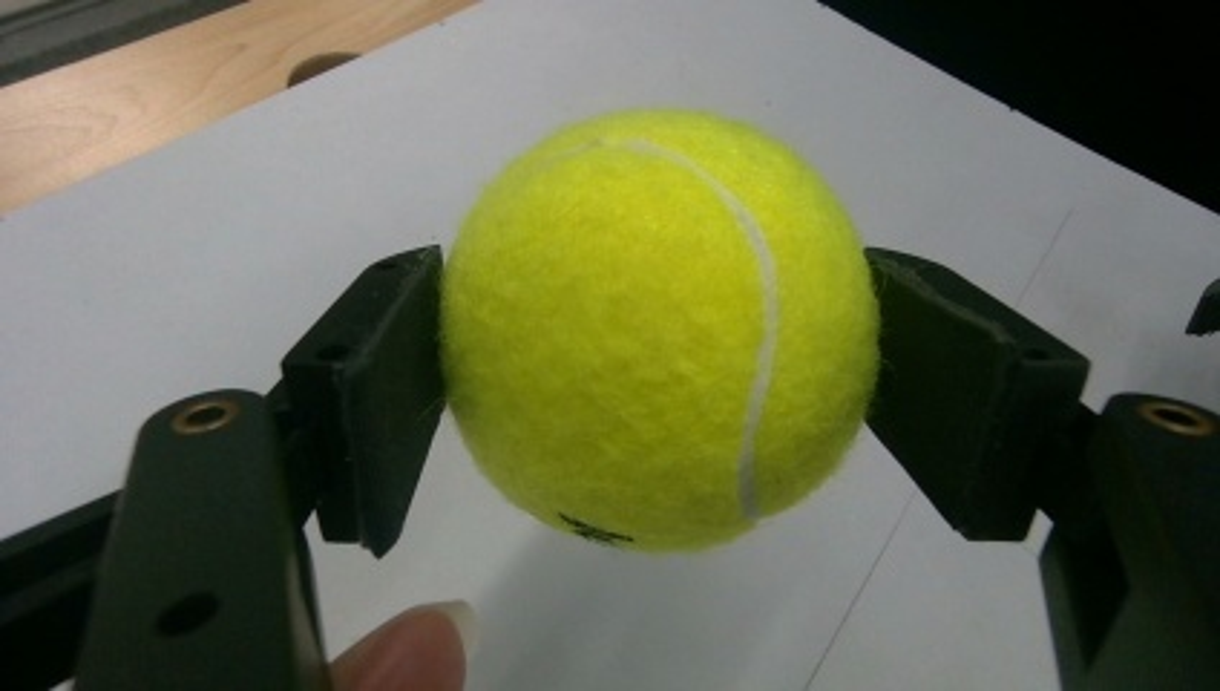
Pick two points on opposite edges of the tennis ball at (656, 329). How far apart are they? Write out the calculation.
Actual size ≈ 6.6 cm
Edges: (441, 329), (876, 329)
Size in pixels = 876 - 441 = 435 px
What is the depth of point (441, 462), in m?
0.19
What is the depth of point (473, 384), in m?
0.09
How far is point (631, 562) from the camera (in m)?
0.18
